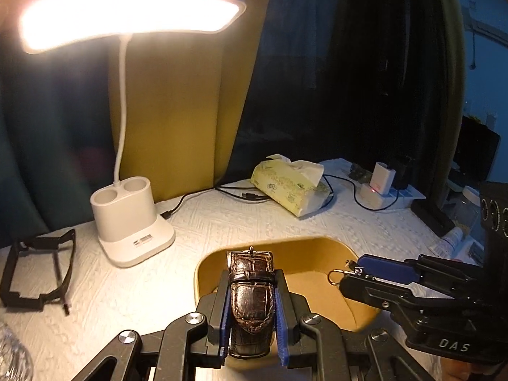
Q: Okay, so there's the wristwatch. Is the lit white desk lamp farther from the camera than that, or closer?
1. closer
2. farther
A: 2
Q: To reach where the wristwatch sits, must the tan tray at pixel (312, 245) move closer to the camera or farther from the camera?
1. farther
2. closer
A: 2
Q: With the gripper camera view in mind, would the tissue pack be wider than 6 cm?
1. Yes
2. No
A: 1
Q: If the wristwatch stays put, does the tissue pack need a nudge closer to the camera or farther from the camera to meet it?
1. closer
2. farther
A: 1
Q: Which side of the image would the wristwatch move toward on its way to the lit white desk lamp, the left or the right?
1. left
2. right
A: 1
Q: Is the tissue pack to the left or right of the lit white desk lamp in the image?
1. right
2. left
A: 1
